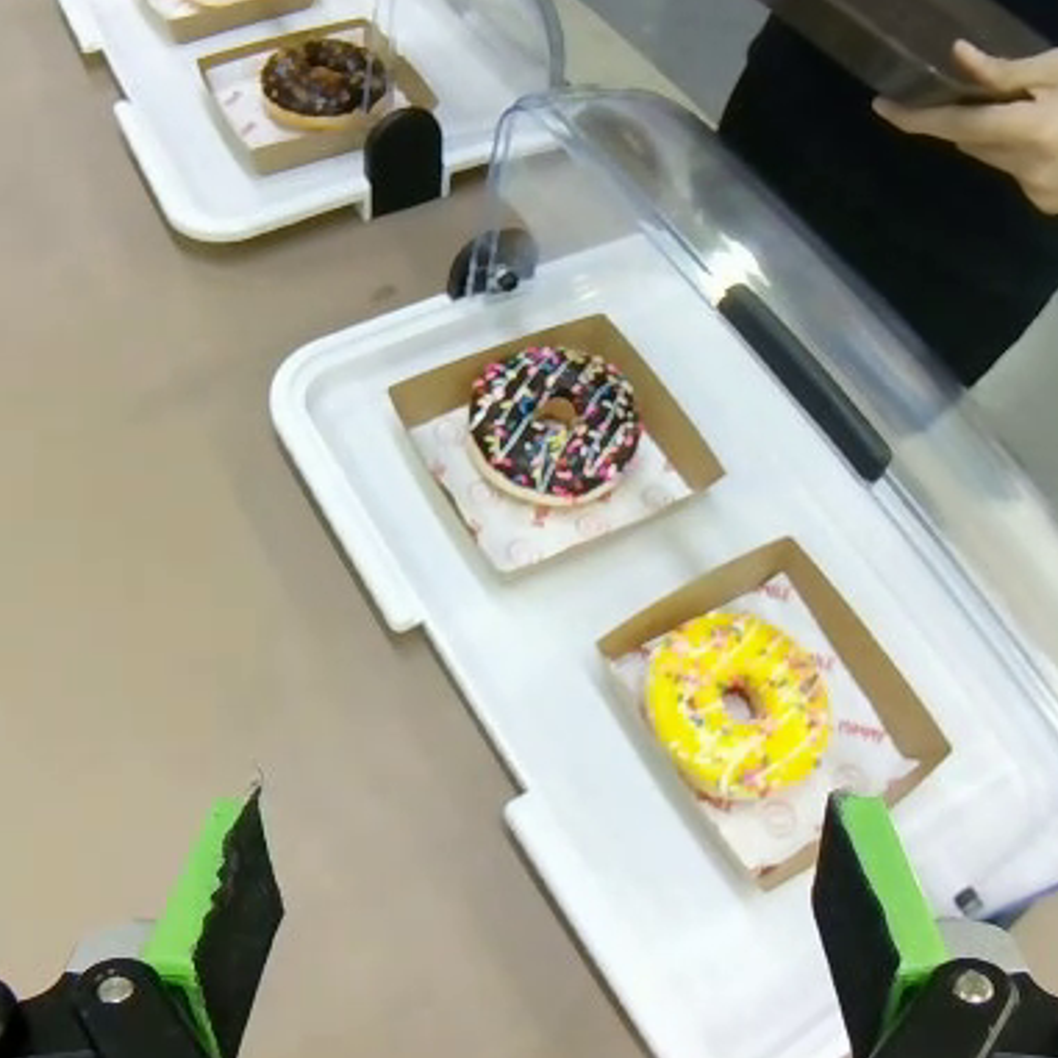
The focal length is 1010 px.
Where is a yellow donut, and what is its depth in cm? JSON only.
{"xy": [753, 748], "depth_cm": 44.5}
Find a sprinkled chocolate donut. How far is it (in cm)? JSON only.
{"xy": [556, 420], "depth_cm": 52.9}
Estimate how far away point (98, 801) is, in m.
0.44
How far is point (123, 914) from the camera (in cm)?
41.1
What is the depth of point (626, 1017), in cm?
41.4
